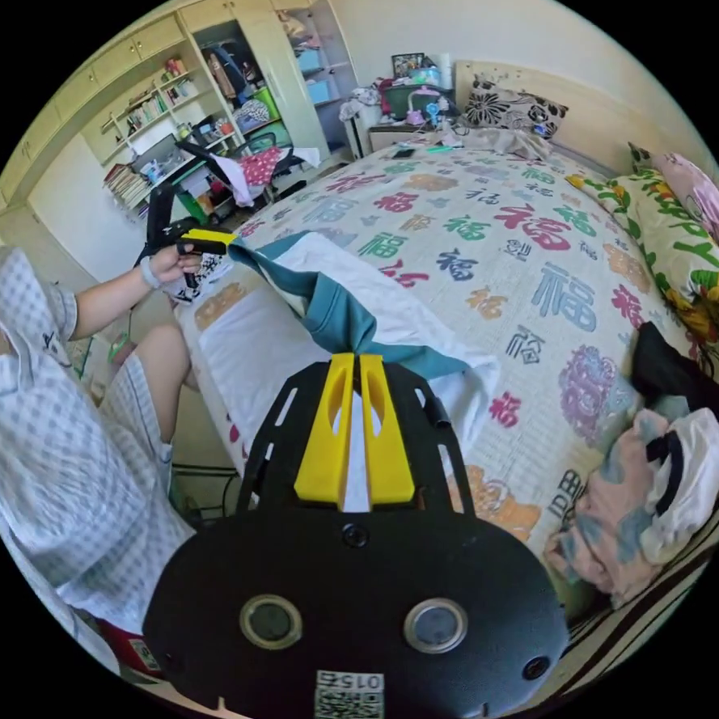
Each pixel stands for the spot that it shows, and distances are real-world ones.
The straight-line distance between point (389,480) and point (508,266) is 44.2 cm.
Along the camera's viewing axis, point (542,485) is 19.6 cm out.
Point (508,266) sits 34.7 cm from the camera.
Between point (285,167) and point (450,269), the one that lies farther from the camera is point (285,167).
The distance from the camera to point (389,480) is 6.1 cm.
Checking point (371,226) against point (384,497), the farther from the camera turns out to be point (371,226).
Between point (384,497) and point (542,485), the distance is 28.0 cm.
